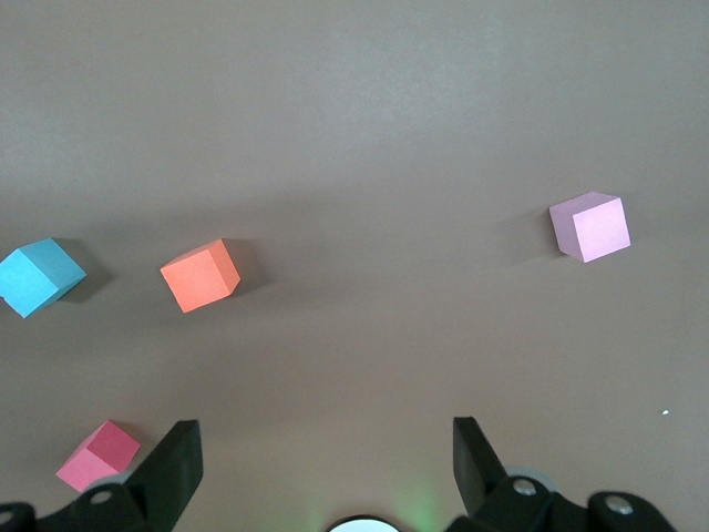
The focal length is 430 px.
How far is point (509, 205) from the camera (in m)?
0.54
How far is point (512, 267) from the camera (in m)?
0.57
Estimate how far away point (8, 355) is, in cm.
57.0
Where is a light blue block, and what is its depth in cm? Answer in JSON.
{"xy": [38, 272], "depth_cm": 47.7}
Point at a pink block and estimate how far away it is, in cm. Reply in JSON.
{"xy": [589, 222], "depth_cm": 49.4}
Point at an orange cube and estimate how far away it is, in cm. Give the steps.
Position in the image: (203, 276)
Opposite edges: (171, 291), (231, 262)
Apparent size = √((231 - 171)² + (291 - 262)²) = 67 px
Actual size ≈ 7.6 cm
Distance from the camera = focal length × actual size / apparent size = 430 × 7.6 / 67 = 48.8 cm
